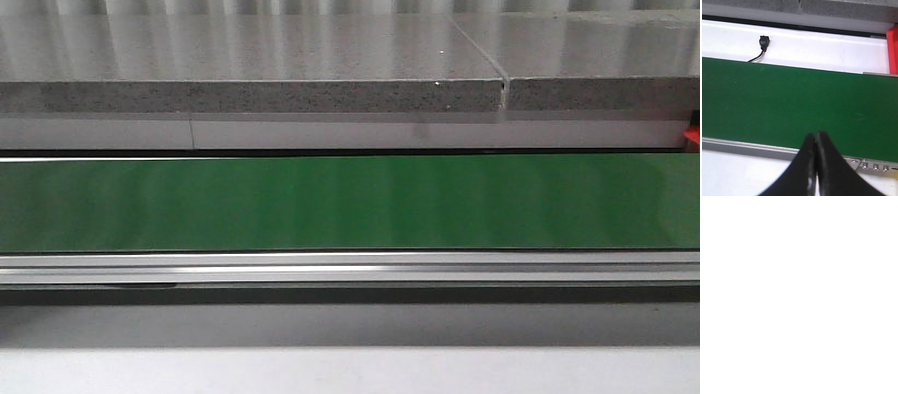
### How far should I advance the hand so its fingertips are level with the green belt at (795, 106)?
Roughly 19.6 cm.

### Which side would I find the green belt at (795, 106) on relative to my fingers, left or right?
Left, judging by the image.

